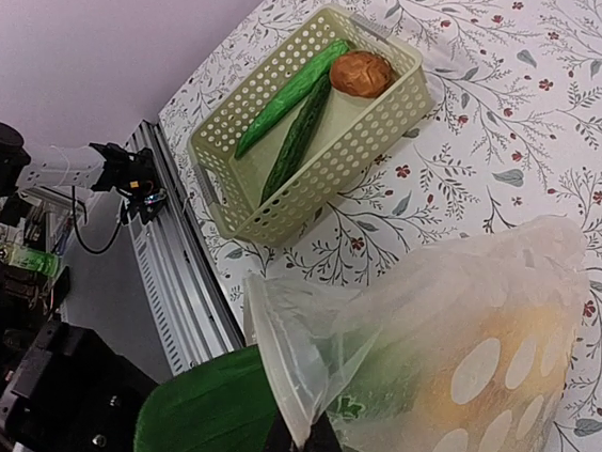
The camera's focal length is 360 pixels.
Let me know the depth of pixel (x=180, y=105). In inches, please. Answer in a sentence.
The depth of pixel (x=180, y=105) is 28.8 inches.
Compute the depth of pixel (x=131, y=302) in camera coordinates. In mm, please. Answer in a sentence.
The distance between the lens and pixel (x=131, y=302) is 608 millimeters.
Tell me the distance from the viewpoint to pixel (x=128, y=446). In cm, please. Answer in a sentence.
The distance between the lens and pixel (x=128, y=446) is 13.1 centimeters.
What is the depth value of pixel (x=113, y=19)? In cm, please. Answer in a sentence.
Looking through the camera, pixel (x=113, y=19) is about 61.8 centimeters away.
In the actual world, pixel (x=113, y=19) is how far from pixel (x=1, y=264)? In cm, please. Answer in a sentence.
Pixel (x=1, y=264) lies at a distance from pixel (x=113, y=19) of about 65.0 centimeters.
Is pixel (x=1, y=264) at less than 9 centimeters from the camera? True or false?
False
